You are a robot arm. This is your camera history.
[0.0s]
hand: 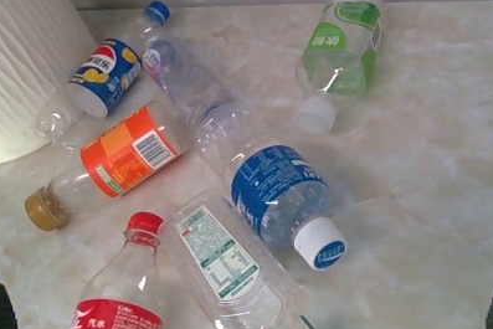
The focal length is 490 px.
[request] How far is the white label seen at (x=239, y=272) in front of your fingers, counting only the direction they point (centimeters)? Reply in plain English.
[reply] Roughly 16.8 centimetres.
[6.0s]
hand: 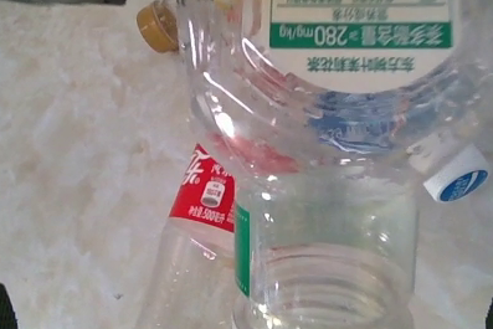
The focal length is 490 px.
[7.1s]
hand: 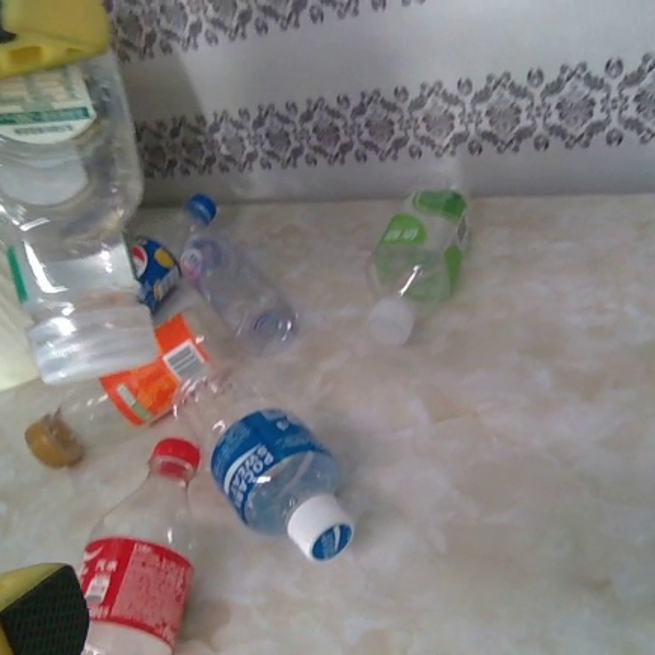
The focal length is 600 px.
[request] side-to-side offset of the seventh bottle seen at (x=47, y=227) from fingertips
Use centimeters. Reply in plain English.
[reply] 10.7 centimetres to the left, roughly.
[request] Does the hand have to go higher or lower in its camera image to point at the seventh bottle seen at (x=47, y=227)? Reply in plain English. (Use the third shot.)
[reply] Nudge it up.
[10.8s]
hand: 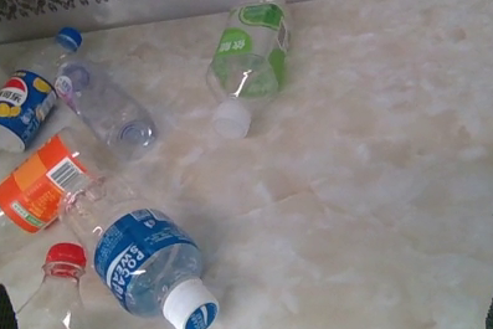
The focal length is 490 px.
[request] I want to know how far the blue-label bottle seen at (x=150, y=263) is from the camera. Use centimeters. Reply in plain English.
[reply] 31.6 centimetres, roughly.
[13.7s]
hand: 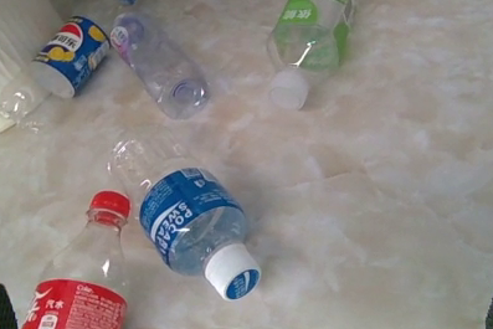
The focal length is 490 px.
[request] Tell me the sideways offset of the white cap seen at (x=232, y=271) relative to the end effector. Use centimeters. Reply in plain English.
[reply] 1.0 centimetres to the left to line up with the white cap seen at (x=232, y=271).
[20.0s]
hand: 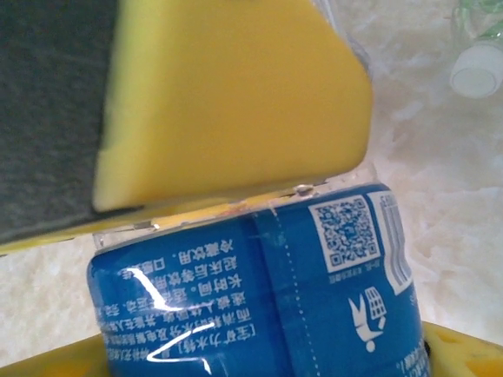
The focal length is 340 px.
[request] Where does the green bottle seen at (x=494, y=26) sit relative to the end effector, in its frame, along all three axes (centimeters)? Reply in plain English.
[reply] Move the gripper 17.4 centimetres to the right, 8.9 centimetres up and 24.0 centimetres forward.
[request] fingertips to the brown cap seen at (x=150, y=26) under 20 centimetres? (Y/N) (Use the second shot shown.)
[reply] N.
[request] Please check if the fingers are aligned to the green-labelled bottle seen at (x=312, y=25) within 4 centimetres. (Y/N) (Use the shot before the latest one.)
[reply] N.
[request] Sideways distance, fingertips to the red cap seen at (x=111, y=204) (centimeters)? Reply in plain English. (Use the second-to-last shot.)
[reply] About 10.6 centimetres to the left, I think.
